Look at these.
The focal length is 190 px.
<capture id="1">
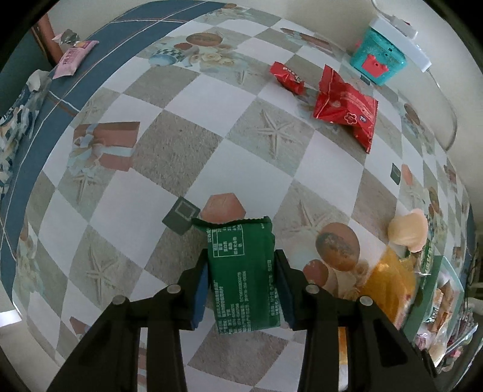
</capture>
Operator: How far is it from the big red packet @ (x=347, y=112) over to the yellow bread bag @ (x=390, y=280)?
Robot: Approx. 17.3cm.
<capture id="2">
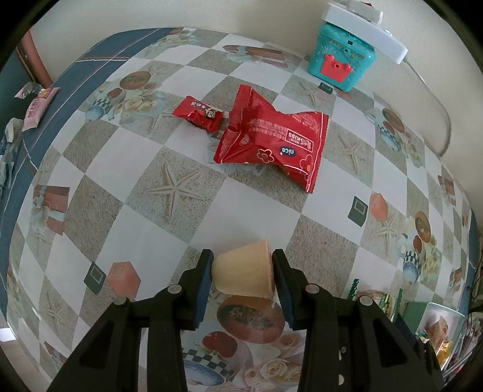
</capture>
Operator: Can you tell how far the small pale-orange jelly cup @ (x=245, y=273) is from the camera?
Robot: Approx. 9.6cm.
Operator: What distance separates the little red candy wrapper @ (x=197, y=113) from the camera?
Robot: Approx. 14.1cm.
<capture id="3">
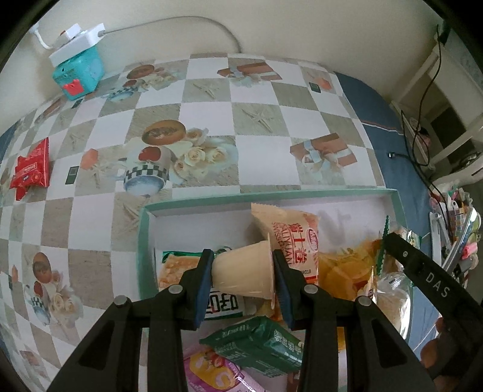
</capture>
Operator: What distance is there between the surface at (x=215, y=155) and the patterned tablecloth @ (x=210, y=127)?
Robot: Approx. 4.0cm.
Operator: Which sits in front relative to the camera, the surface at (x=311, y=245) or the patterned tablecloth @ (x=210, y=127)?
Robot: The surface at (x=311, y=245).
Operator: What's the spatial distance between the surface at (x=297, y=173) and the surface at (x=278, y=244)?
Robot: Approx. 9.8cm.
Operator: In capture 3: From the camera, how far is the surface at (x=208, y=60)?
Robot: Approx. 23.7cm.
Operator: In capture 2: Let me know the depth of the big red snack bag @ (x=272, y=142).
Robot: Approx. 11.5cm.
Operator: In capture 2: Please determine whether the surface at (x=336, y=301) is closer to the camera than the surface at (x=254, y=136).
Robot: Yes.
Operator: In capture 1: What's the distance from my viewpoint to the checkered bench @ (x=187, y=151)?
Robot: Approx. 13.8cm.
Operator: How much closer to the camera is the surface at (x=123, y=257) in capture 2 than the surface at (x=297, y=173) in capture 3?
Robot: 7.3cm.
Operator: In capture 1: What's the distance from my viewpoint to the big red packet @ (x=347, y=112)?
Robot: Approx. 12.9cm.
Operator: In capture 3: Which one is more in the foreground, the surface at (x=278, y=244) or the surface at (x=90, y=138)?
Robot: The surface at (x=278, y=244).
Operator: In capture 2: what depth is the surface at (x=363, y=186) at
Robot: Approx. 15.5cm.
